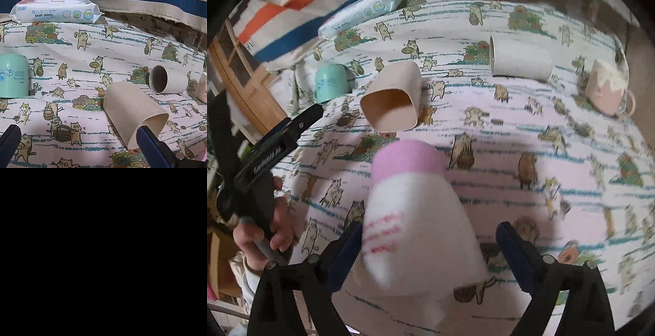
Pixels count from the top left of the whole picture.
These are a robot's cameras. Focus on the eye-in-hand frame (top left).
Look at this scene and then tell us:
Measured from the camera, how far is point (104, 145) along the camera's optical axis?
0.193m

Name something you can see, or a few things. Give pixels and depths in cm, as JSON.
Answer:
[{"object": "mint mug", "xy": [10, 75], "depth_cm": 21.7}, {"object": "beige square cup", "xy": [134, 113], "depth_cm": 18.0}, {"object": "baby wipes pack", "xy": [56, 10], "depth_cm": 25.5}, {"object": "white cup", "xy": [170, 80], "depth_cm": 33.8}, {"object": "cat-print cloth", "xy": [78, 53], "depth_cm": 32.8}]

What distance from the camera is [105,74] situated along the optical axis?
1.263 ft

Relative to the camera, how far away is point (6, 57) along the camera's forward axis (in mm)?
221

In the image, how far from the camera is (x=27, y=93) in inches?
9.94

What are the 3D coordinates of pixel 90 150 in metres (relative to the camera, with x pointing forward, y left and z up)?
(0.179, 0.015, -0.095)

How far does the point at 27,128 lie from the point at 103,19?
1.216 feet

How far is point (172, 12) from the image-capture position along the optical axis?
32.0 cm

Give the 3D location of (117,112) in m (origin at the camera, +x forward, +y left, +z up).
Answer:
(0.213, -0.022, -0.045)

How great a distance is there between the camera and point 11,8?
10.36 inches

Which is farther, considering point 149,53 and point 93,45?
point 149,53

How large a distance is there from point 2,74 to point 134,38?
32.9cm

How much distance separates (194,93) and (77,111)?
0.463m

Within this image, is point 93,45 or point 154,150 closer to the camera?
point 154,150

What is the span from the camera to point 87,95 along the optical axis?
11.79 inches

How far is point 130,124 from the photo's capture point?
0.593ft

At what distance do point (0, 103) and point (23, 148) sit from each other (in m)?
0.125

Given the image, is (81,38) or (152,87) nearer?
(81,38)
